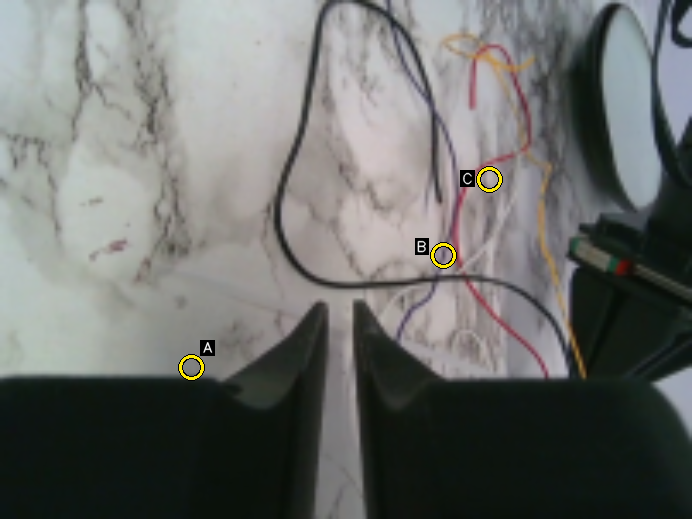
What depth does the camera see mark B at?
23.6 cm
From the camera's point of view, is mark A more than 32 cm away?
No
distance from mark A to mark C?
21.5 cm
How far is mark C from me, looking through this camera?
27.5 cm
